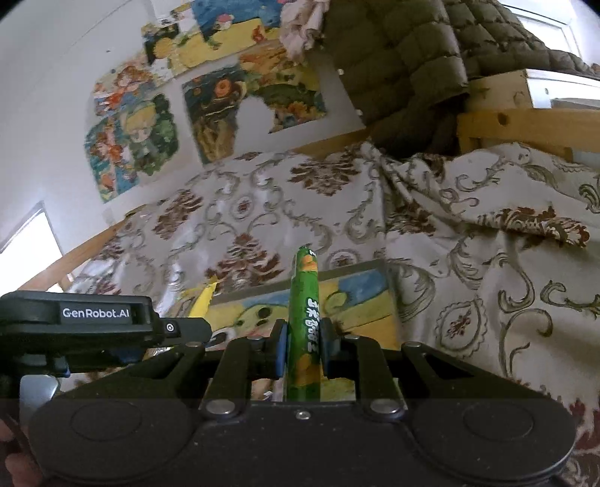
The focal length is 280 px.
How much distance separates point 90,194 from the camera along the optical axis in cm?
103.9

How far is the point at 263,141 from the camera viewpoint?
100.6 centimetres

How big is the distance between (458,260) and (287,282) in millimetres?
236

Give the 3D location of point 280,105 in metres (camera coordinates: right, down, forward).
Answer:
(-0.089, -0.581, 0.953)

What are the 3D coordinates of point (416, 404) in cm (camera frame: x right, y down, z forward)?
(2.5, 3.3, 5.4)

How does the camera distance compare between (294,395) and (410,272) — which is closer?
(294,395)

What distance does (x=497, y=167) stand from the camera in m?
0.328

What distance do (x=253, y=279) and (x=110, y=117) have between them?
109.1 centimetres

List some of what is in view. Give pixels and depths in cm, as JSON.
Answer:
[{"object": "box", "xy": [353, 296], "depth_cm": 35.7}, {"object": "green snack stick", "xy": [305, 322], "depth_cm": 12.8}]

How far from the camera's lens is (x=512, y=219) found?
250 millimetres

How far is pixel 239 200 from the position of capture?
0.632 meters

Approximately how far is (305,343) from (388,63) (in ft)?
2.275

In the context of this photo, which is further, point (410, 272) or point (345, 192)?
point (345, 192)

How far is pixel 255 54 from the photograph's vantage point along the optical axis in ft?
2.829

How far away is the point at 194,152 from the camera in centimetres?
100.5

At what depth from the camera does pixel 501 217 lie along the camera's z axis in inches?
10.61

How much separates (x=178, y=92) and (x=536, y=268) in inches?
48.02

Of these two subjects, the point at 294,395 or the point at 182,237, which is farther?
the point at 182,237
